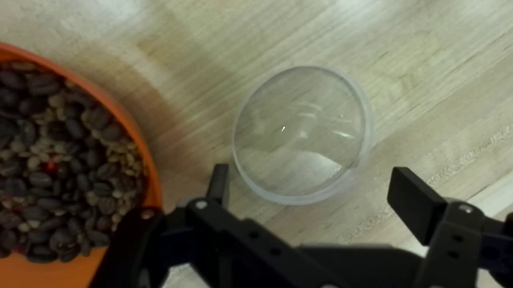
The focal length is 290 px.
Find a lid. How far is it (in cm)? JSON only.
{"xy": [301, 145], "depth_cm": 16.3}
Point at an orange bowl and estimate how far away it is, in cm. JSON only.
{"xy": [22, 273], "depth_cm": 14.6}
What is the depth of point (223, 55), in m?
0.141
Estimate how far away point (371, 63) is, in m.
0.155
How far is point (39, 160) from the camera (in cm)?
13.6
